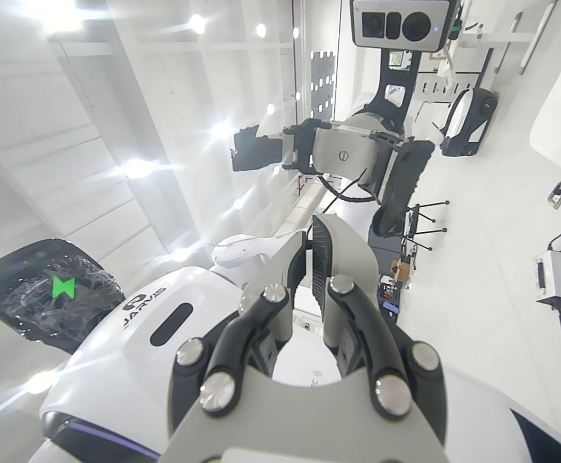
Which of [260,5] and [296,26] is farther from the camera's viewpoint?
[296,26]

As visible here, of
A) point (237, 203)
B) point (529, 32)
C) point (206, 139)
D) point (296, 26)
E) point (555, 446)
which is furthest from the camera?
point (296, 26)

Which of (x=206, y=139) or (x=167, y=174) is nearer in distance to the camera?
(x=167, y=174)

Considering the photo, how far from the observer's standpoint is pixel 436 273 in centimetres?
264.8

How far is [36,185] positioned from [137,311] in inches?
162.92

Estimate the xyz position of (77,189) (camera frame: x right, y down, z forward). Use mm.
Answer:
(-2811, -597, 3626)

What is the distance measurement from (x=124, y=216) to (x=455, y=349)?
15.892 ft

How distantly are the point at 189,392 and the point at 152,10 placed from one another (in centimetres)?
563.7

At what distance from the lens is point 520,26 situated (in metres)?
1.797

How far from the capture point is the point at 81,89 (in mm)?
3477

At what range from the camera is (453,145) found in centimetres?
226.7

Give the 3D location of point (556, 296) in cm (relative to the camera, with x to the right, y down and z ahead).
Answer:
(126.1, 30.0, 90.5)

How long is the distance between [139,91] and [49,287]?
4.589m

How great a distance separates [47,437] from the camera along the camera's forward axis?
12.90 inches

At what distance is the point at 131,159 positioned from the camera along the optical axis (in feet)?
13.429

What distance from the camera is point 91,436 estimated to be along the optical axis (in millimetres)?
310

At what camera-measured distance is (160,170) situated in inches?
175.76
